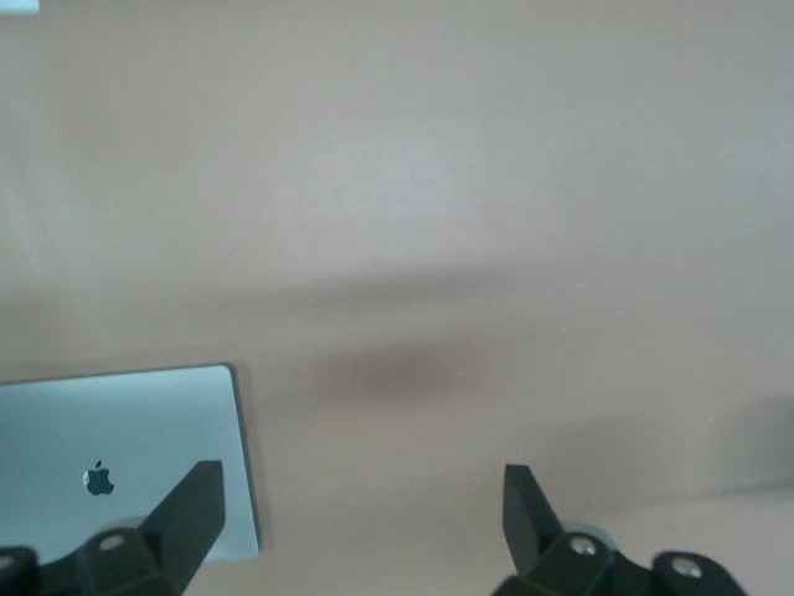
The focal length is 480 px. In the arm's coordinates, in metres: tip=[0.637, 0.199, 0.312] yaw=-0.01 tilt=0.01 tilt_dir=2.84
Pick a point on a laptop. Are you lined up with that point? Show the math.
Laptop: at (94, 447)
Spot straight below the gripper: (387, 323)
Offset right in the picture: about -0.301 m
Offset up in the picture: about -0.123 m
Picture right, in the arm's axes = (cos(yaw), sin(yaw)) = (cos(-0.01), sin(-0.01)) = (1.000, -0.010)
Picture up, in the arm's axes = (-sin(yaw), cos(yaw)) = (0.010, 1.000)
Move = offset right * picture right + offset up * picture up = -0.301 * (1.000, -0.010) + (-0.123) * (0.010, 1.000) = (-0.302, -0.120) m
Goal = tip + move = (0.637, 0.199) + (-0.302, -0.120) = (0.335, 0.079) m
Distance to move = sqrt((-0.302)^2 + (-0.120)^2) = 0.325 m
Lined up (within 0.02 m)? 0.325 >= 0.02, so no
